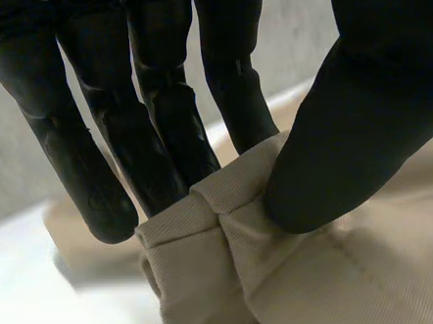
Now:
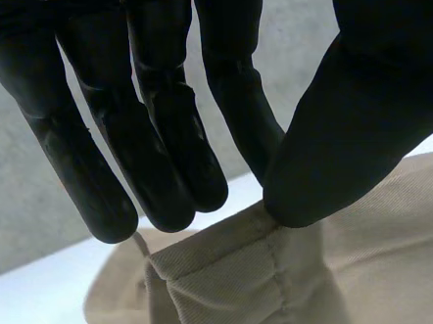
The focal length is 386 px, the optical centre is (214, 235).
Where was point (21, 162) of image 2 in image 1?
out of view
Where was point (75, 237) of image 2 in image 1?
[43, 194]
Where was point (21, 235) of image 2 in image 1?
out of view
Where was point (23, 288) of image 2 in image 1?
out of view
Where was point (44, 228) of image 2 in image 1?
[7, 185]
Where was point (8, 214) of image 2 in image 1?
out of view
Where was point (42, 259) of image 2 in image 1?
[8, 221]
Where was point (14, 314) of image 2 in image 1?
out of view
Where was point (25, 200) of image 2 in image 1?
out of view
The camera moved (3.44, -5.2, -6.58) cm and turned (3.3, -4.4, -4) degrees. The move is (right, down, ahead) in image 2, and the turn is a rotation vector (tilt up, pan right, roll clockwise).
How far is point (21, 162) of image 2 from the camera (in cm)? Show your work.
Match in image 1: out of view, so can't triangulate
Depth by eye: about 65.3 cm
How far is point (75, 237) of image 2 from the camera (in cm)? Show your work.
Match in image 1: (43, 194)
Lens distortion: small
Without the rotation = (43, 194) rotated by (-3.3, 4.4, 4) degrees = (80, 207)
Parallax in y = 207 - 237 = -30 px
Pixels from centre = 207 - 235 = -28 px
Depth = (focal length * move down - pixels from centre * move ahead) / parallax = (386 * (-5.2) - (-28) * (-6.58)) / (-30) = (-2007.2 - 184.24) / (-30) = -2191.44 / (-30) = 73.0 cm
